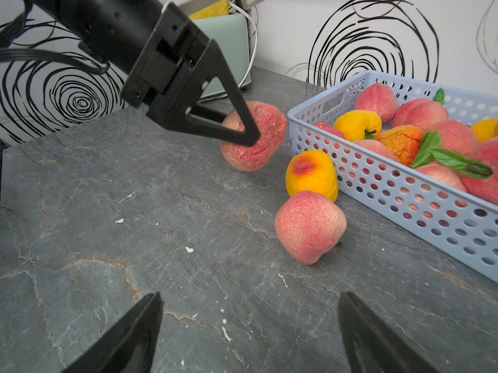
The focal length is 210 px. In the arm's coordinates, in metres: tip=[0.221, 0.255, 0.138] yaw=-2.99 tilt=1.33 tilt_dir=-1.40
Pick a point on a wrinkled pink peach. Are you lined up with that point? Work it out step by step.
Wrinkled pink peach: pixel (265, 136)
Spot straight below the gripper: (262, 372)
Offset right in the image ≈ 0.013 m
Offset up in the image ≈ 0.137 m
Image right, in the arm's axes = (cos(yaw), sin(yaw)) = (cos(-2.99), sin(-2.99)) = (-0.989, -0.151)
Image up, in the arm's axes = (-sin(yaw), cos(yaw)) = (0.151, -0.989)
Move = offset right × image right + offset up × image up = 0.013 × (-0.989, -0.151) + 0.137 × (0.151, -0.989) = (0.008, -0.137) m
New position = tip + move = (0.221, 0.255) + (0.008, -0.137) = (0.229, 0.118) m
Distance to move = √(0.008² + (-0.137)²) = 0.137 m
Lined up (within 0.02 m)? 0.137 ≥ 0.02, so no
